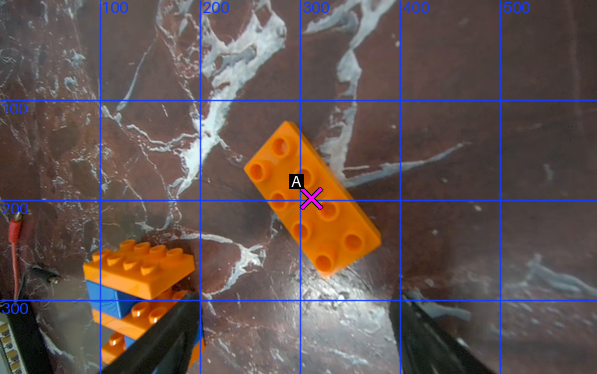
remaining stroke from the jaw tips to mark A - 2cm
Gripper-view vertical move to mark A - Up
